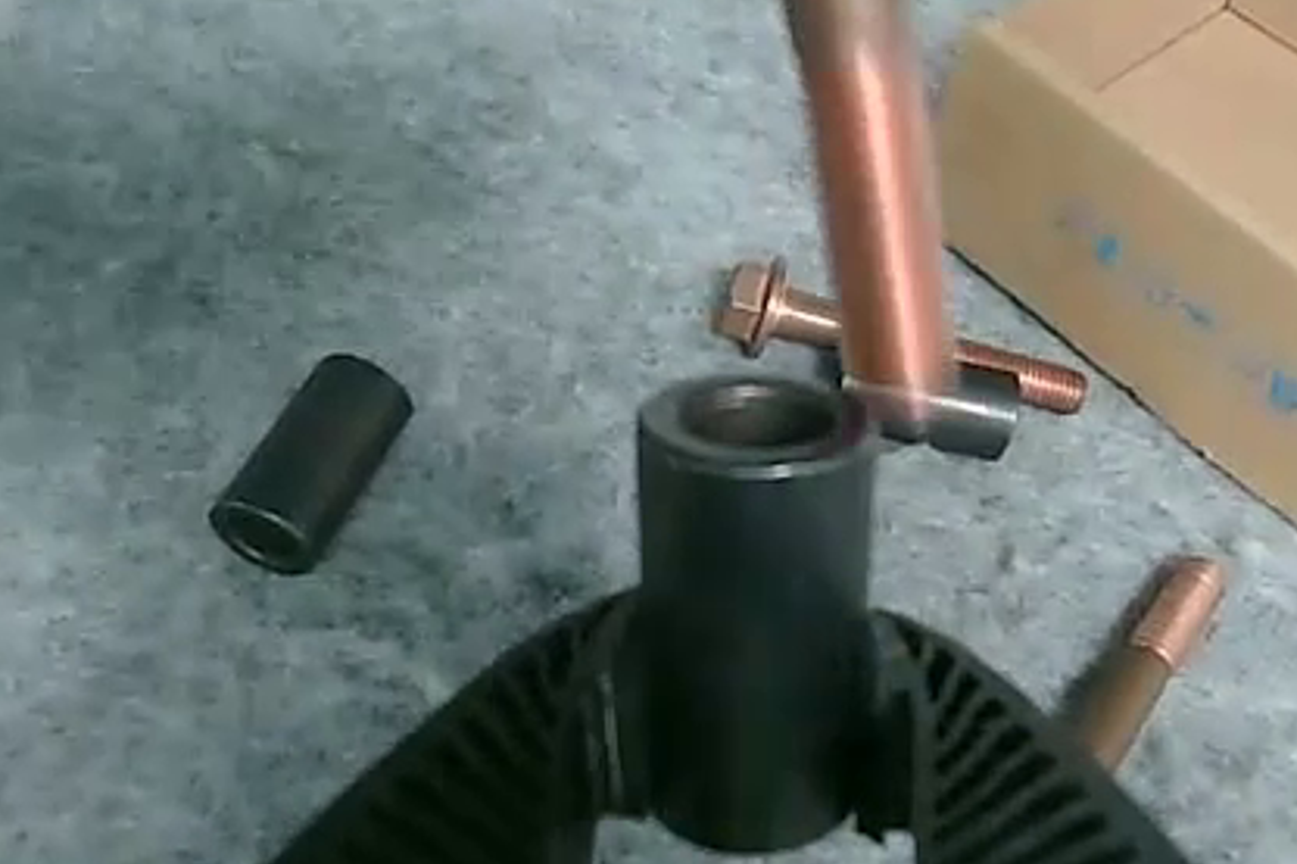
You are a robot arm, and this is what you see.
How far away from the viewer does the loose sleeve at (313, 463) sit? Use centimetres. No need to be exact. 22 cm
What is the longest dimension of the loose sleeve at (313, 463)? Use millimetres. 38 mm
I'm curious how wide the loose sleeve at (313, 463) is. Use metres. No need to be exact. 0.02 m
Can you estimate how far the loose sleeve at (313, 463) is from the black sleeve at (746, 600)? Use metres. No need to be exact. 0.14 m
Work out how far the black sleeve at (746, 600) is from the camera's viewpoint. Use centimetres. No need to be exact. 11 cm
